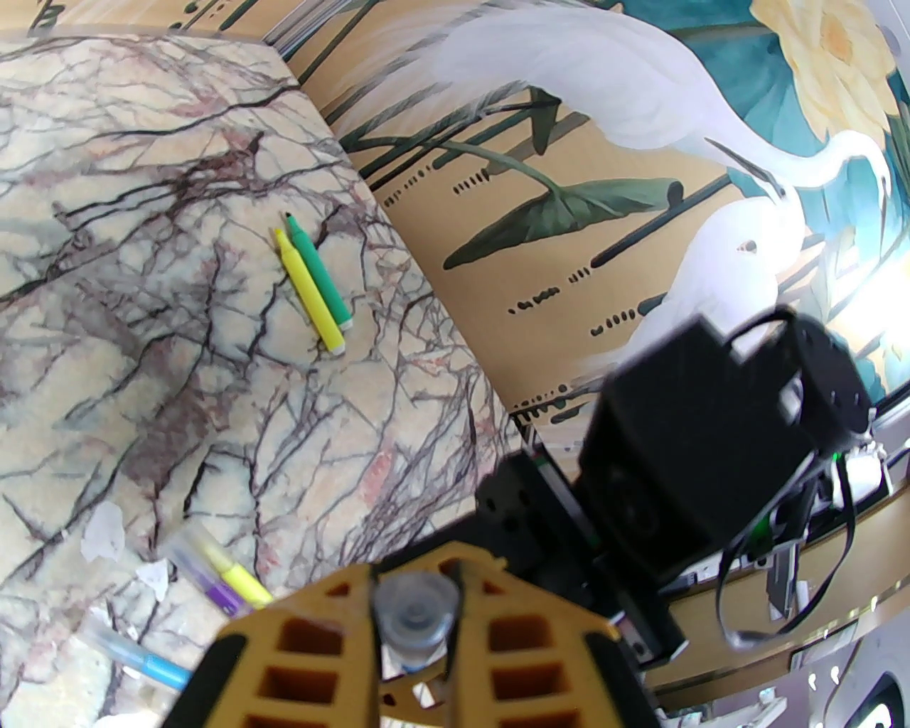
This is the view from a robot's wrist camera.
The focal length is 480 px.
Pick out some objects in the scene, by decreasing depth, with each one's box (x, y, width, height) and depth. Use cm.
green marker: [286, 213, 67, 118]; 41.4 cm
yellow marker: [274, 229, 72, 126]; 39.6 cm
yellow marker: [220, 563, 53, 46]; 23.4 cm
purple marker: [161, 530, 91, 89]; 21.8 cm
white paper scrap: [136, 559, 32, 43]; 20.3 cm
white paper scrap: [80, 501, 45, 62]; 18.9 cm
blue marker: [77, 616, 114, 75]; 15.8 cm

